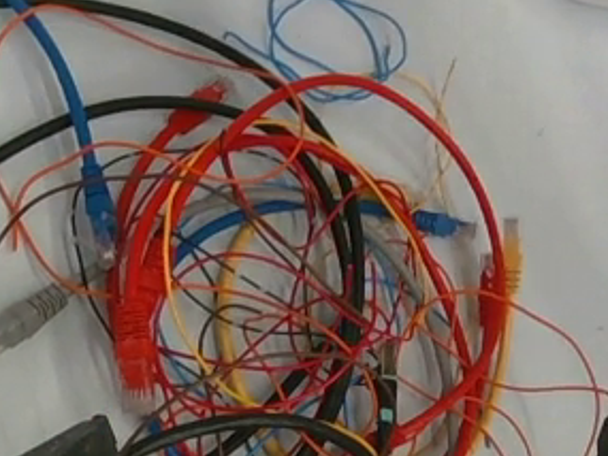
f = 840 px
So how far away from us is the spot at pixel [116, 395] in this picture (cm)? 35.6
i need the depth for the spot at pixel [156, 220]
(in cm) 36.3
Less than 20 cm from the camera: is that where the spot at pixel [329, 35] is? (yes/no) No.
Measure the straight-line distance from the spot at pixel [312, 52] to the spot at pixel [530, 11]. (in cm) 20.3
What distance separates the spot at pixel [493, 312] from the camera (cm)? 46.1
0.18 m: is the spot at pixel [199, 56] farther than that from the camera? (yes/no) Yes.
